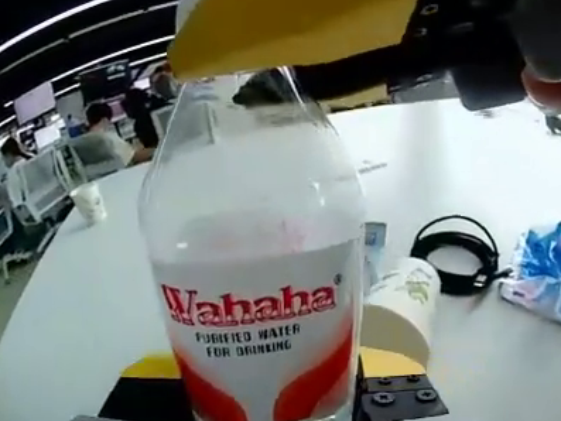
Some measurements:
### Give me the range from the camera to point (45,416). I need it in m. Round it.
Somewhere near 0.17 metres.

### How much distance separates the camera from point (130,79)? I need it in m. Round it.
The camera is 2.74 metres from point (130,79).

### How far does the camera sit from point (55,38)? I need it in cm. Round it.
Around 317 centimetres.

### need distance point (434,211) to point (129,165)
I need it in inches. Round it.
Estimated: 87 inches.

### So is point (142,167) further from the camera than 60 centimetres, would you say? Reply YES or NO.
YES

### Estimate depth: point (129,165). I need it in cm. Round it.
Roughly 209 centimetres.

